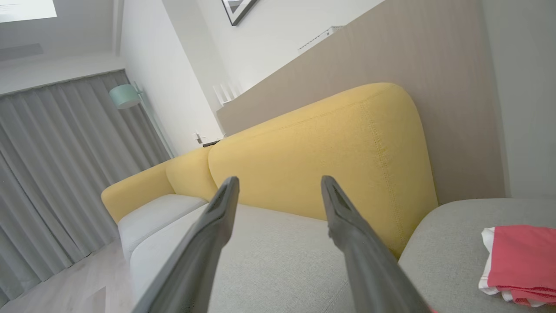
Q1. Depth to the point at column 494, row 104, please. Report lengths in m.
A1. 0.554 m.

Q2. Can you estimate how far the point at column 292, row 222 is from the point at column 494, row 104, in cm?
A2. 66.9 cm.

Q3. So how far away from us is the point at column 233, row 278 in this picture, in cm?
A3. 52.4 cm.

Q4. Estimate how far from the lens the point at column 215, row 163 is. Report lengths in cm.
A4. 125.4 cm.

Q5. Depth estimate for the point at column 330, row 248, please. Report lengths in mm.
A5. 511 mm.

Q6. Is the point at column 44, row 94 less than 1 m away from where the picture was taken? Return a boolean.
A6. False

